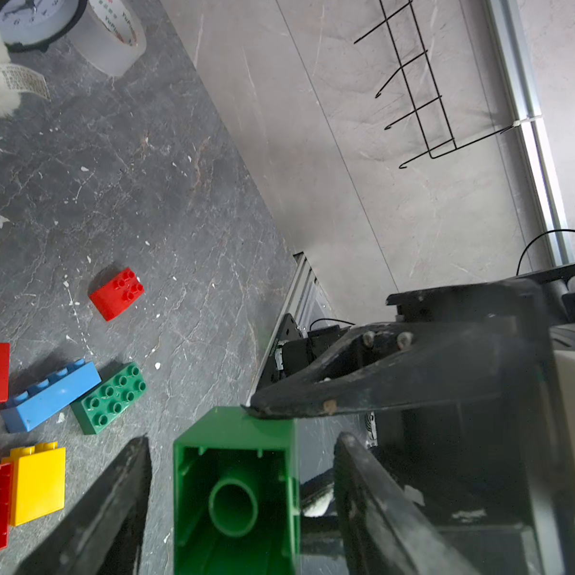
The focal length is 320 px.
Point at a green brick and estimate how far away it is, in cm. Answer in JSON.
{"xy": [110, 398], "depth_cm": 29.7}
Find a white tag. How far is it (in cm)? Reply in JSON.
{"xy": [24, 80], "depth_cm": 24.3}
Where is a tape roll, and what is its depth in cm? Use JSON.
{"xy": [107, 34], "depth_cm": 39.6}
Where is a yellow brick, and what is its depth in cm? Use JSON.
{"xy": [37, 462], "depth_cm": 23.0}
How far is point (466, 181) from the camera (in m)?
0.644
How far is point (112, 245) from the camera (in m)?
0.372
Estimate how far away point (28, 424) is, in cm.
23.5
